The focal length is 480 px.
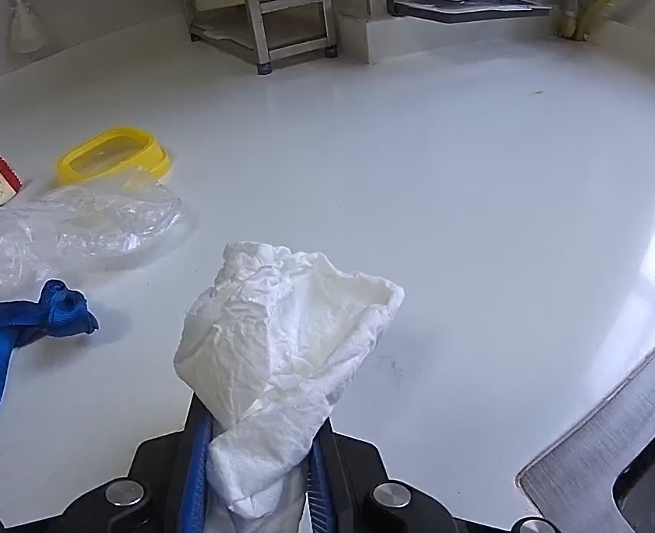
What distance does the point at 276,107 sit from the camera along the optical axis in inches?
13.28

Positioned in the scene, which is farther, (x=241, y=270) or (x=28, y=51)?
(x=28, y=51)

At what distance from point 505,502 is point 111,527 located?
109mm

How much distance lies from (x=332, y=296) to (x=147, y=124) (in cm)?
29.5

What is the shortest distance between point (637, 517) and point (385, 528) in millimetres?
104

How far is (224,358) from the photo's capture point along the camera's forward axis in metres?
0.10

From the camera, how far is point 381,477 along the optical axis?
0.277 ft

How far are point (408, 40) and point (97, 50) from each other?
36.3 cm

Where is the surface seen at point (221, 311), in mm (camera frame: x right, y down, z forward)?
(-23, 10, 103)

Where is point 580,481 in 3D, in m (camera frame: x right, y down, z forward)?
(0.081, 0.064, 0.123)

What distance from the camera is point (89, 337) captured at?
0.18m

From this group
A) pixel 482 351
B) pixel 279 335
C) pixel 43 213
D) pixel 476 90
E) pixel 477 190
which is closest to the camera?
pixel 279 335

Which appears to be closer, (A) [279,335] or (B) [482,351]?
(A) [279,335]

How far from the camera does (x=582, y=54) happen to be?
43.9 centimetres

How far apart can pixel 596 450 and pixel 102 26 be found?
1.999ft

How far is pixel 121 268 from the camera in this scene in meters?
0.21

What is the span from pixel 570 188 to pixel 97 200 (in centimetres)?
25.0

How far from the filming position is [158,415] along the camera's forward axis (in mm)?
149

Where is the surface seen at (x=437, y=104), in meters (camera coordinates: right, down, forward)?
(0.081, -0.116, 0.326)

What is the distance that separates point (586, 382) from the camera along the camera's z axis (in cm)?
15.0

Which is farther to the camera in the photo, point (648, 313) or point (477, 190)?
point (477, 190)

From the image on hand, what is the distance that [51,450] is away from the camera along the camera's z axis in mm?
138

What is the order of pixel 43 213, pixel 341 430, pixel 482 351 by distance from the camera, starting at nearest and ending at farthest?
1. pixel 341 430
2. pixel 482 351
3. pixel 43 213
